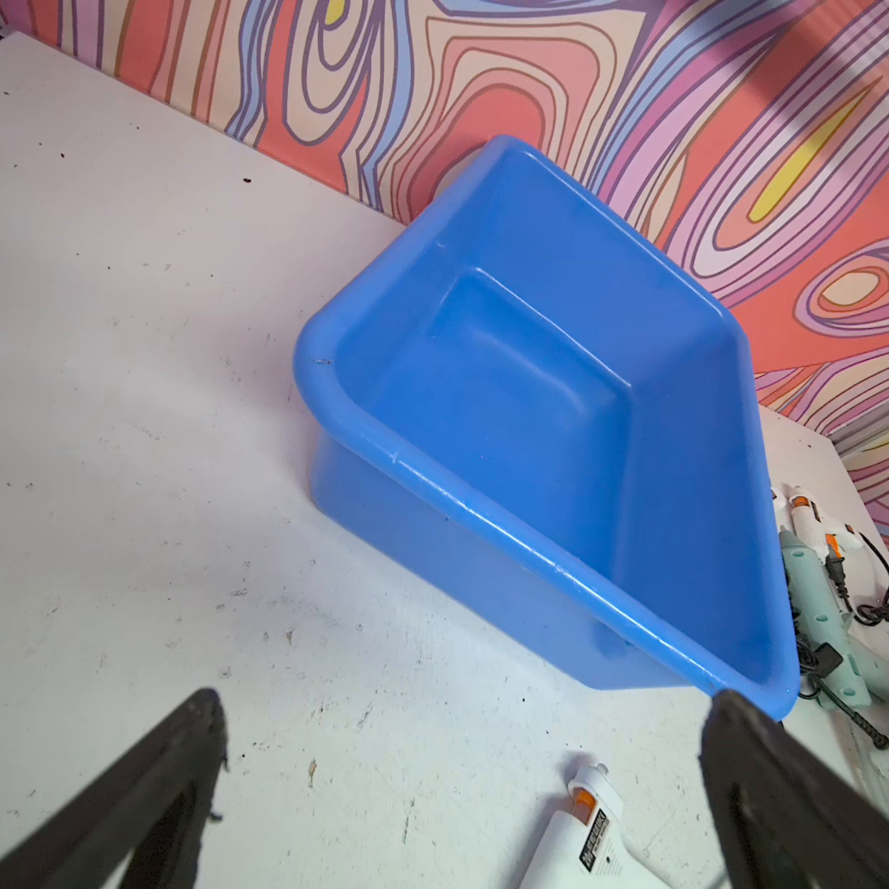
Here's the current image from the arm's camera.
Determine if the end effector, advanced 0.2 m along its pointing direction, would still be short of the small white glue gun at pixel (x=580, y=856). No.
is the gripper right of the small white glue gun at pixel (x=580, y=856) No.
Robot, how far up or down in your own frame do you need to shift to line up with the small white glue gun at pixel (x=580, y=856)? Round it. Estimate: 0.22 m down.
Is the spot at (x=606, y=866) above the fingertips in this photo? No.
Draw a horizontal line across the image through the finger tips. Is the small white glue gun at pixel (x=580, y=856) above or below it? In the image, the small white glue gun at pixel (x=580, y=856) is below the finger tips.
